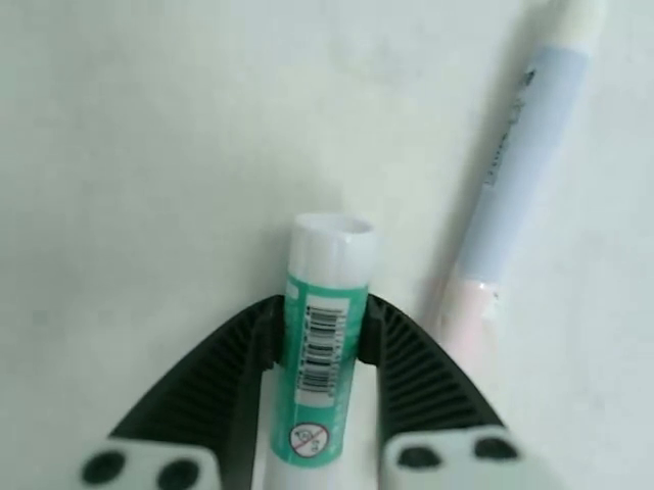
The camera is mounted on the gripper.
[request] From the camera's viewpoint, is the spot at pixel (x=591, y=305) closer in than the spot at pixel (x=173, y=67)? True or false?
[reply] False
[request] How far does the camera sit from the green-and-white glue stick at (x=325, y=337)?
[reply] Around 12.9 cm
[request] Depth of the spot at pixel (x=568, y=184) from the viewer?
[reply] Around 15.7 cm
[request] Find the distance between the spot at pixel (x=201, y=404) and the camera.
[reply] Around 9.2 cm
